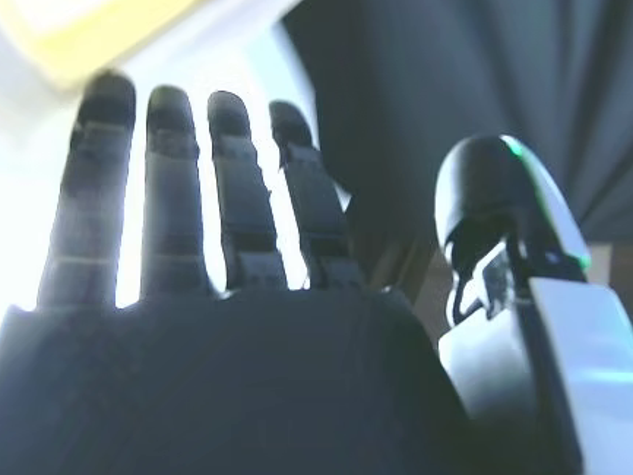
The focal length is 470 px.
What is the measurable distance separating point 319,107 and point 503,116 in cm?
40.5

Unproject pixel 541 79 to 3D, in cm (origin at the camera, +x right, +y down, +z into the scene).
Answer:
(41.3, -29.0, 82.6)

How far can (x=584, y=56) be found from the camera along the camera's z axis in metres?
0.764

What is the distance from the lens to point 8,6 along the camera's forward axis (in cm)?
14.1

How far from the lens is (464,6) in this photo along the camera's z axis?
77.9cm

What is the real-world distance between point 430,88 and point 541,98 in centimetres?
21.2

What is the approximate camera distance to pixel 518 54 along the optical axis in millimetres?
806

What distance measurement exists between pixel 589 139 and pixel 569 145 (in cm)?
4.0

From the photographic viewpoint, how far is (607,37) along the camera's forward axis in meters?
0.726

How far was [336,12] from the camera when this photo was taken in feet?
2.861

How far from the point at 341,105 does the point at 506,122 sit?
1.167ft

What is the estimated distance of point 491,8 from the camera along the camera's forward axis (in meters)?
0.765

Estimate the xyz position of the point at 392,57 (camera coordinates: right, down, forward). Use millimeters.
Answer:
(149, -353, 903)

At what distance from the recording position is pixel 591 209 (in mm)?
998

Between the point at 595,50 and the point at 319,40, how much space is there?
0.508m

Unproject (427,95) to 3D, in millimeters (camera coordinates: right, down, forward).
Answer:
(227, -290, 942)

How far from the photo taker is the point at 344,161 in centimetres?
119.1

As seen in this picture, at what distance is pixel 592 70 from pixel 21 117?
0.887 m
